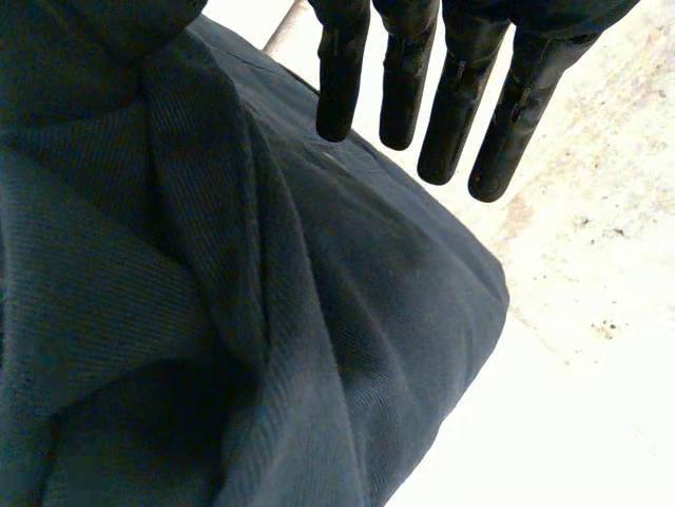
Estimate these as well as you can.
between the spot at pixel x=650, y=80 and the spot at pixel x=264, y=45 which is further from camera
spot at pixel x=264, y=45
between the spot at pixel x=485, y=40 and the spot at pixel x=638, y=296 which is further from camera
spot at pixel x=638, y=296
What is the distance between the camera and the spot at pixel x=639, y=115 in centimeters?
51.4
